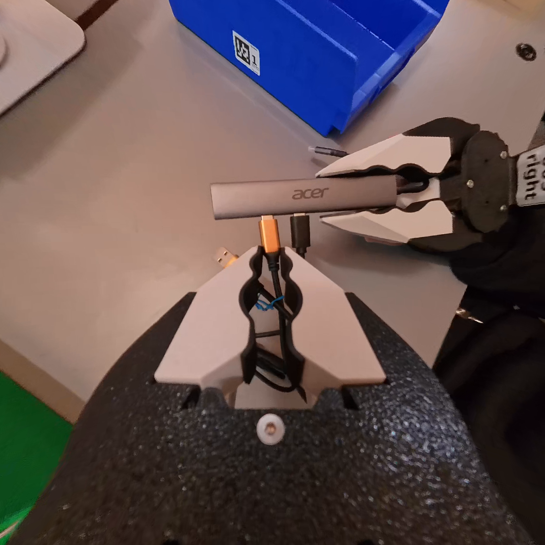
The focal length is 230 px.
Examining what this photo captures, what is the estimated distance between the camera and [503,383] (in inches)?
10.08

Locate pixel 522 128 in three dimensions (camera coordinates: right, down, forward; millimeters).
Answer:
(361, -208, 331)

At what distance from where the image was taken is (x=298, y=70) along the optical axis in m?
0.244

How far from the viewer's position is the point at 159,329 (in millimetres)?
79

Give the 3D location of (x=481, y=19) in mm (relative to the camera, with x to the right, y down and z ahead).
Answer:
(331, -401, 362)

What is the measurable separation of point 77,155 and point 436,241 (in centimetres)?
37.7

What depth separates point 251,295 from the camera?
0.102 metres

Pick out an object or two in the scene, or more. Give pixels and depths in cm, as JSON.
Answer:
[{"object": "blue bin", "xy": [309, 59], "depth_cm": 22.4}, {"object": "grey table", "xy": [132, 147], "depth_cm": 27.4}, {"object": "loose gold USB connector", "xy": [225, 256], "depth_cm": 25.2}, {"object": "black plug", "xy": [300, 233], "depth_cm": 15.3}, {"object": "grey USB hub", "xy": [265, 203], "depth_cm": 14.5}]

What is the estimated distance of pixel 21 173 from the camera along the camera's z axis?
0.256m

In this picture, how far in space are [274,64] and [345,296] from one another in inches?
11.68

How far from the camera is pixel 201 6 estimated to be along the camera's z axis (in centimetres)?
26.5

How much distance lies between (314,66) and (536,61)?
16.13 inches

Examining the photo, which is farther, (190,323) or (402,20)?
(402,20)

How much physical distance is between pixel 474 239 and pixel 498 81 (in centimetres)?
35.7

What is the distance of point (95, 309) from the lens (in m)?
0.239

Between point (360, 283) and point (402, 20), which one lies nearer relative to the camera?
point (360, 283)

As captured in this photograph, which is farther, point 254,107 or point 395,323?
point 254,107

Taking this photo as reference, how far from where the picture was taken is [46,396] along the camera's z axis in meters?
0.221
